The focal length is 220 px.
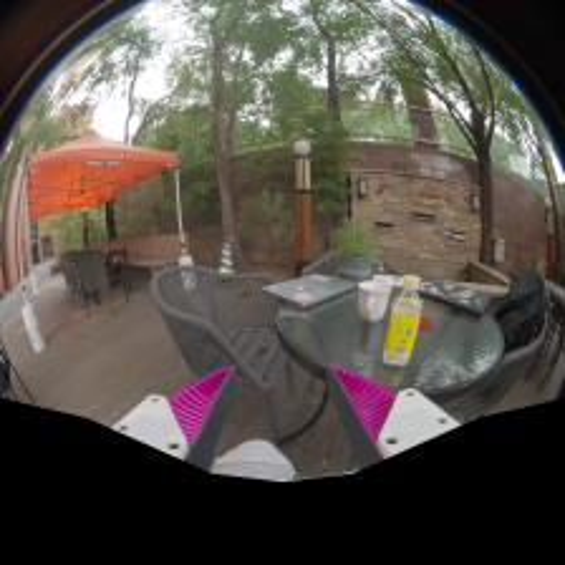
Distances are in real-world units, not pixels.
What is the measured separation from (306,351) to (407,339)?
0.693 feet

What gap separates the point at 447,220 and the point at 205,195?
3996mm

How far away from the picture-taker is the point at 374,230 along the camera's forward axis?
10.345 ft

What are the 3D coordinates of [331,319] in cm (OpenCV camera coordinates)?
(13.3, 10.6, 60.0)

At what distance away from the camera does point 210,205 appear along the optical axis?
11.338ft

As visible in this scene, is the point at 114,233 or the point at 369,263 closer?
the point at 369,263

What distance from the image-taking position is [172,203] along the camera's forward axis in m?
3.506

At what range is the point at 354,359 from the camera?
41.6cm

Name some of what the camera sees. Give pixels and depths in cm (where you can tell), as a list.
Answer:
- bottle (404, 321): 35.9 cm
- mesh chair (215, 324)
- orange umbrella (97, 172)
- round glass table (379, 366)
- white cup (374, 298): 52.6 cm

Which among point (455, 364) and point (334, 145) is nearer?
point (455, 364)

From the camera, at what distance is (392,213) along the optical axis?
2.978 m

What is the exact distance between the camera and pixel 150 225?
378.4cm

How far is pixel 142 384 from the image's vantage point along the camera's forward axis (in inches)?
44.90

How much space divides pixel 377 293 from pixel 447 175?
3481 millimetres

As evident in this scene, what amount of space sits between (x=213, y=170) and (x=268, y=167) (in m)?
0.924

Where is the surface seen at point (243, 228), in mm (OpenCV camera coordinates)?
(-681, -891, 3596)

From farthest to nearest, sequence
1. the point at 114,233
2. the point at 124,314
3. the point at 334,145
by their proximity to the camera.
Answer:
the point at 114,233
the point at 334,145
the point at 124,314

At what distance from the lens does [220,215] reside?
139.93 inches
